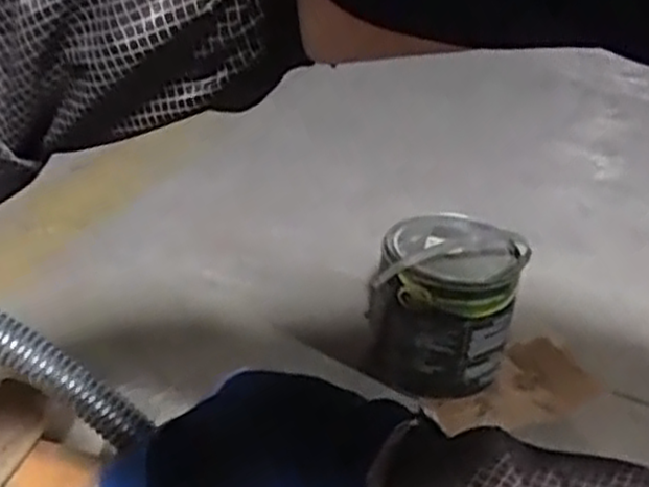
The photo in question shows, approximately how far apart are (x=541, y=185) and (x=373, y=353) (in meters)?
0.671

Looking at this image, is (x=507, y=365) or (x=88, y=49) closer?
(x=88, y=49)

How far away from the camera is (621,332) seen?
1.137m

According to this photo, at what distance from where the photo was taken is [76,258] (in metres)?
1.110

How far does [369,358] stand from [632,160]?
2.681 feet

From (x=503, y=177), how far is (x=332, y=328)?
0.574m

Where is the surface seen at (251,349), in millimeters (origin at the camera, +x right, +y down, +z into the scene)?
(-94, 136, 1042)

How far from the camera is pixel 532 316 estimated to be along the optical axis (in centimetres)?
116.6

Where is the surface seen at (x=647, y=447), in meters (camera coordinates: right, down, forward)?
(0.371, 0.235, 0.962)

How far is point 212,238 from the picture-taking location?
1265 millimetres

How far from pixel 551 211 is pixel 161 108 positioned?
4.446ft

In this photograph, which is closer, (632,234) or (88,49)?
(88,49)

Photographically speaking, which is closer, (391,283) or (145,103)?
(145,103)

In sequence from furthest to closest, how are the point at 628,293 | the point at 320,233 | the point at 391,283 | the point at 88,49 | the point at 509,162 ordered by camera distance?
the point at 509,162, the point at 320,233, the point at 628,293, the point at 391,283, the point at 88,49

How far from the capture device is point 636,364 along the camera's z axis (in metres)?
1.094

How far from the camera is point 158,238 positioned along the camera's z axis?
1198 millimetres

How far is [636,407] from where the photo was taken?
99.8 cm

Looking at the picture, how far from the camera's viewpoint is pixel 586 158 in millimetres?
1531

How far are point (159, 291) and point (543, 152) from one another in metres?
0.744

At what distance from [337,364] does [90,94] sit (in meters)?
0.791

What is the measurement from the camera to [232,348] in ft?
3.425

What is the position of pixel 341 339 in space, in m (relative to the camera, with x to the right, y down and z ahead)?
(0.021, 0.123, 1.050)

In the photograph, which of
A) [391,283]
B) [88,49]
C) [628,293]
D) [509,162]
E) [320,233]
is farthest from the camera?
[509,162]
